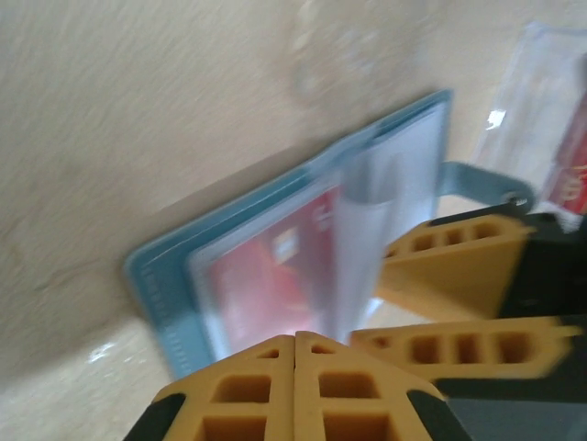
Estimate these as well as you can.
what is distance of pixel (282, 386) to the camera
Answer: 6.6 centimeters
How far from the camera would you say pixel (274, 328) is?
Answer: 13.0 centimeters
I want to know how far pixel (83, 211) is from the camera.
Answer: 7.4 centimeters
